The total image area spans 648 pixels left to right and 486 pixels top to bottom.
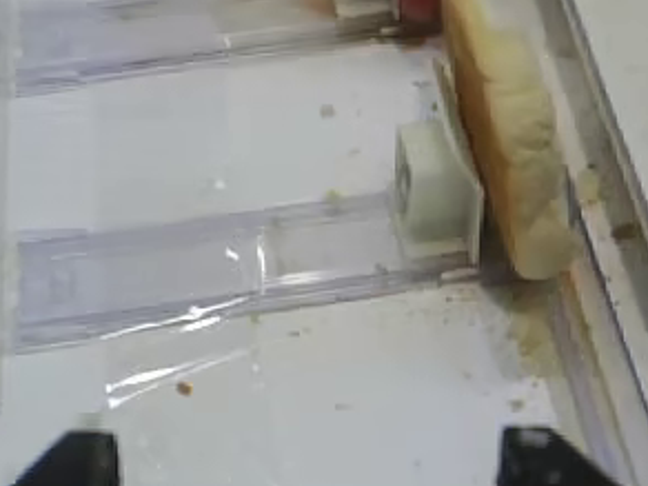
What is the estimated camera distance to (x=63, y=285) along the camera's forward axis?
1.084 feet

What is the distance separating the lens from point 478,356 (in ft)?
1.021

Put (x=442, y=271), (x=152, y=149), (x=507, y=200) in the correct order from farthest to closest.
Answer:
(x=152, y=149) → (x=442, y=271) → (x=507, y=200)

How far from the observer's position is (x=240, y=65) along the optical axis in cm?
37.7

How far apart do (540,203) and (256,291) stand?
99mm

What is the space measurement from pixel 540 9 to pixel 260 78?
10.1cm

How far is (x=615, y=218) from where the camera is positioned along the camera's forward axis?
33.5 cm

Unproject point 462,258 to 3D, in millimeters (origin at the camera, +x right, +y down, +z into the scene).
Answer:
(41, 5, 323)

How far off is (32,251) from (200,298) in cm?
5.7

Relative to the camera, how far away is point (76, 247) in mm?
338

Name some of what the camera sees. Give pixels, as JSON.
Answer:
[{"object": "clear holder", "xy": [191, 260]}]

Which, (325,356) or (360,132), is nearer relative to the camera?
(325,356)

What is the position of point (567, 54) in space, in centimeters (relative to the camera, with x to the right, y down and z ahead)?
(8.2, -6.4, 37.2)

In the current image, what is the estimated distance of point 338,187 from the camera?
1.136 ft

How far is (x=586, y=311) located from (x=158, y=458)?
0.425 ft

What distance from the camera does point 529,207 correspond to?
26.4cm

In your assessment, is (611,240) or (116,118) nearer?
(611,240)

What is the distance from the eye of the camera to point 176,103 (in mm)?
369
